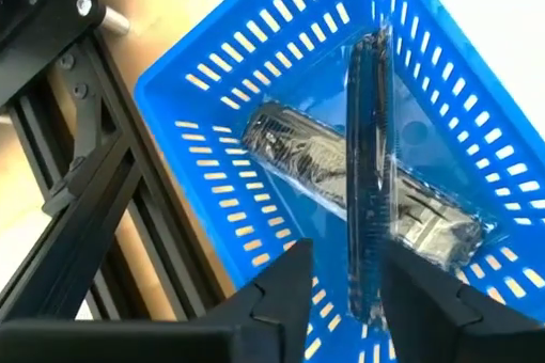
Is the blue tray @ (523, 201) to the gripper's left or to its right? Use a full sentence.
Answer:
To grasp the blue tray @ (523, 201), the jaws have to slide right.
Is the blue tray @ (523, 201) higher or lower than the gripper's aim point in the wrist camera, and by what distance? Use a full sentence.
Answer:
In the wrist view, the vertical jog that puts the tool tip in line with the blue tray @ (523, 201) is 0.010m up.
How far must I push the gripper forward so the fingertips line up with the blue tray @ (523, 201)? Use a full sentence.
Answer:
The axial distance from the jaws to the blue tray @ (523, 201) is 0.021m.
